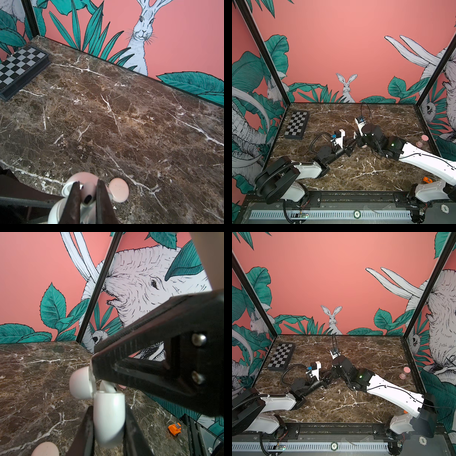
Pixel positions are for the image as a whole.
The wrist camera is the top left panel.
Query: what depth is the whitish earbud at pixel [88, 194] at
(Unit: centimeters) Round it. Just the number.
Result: 9
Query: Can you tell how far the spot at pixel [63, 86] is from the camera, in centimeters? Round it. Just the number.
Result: 46
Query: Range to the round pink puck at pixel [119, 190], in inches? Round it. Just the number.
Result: 12
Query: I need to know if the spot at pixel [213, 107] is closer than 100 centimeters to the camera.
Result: Yes
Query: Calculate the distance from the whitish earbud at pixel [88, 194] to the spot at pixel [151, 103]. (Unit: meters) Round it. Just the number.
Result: 0.44
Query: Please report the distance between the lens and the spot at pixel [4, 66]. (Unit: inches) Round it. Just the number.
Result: 16
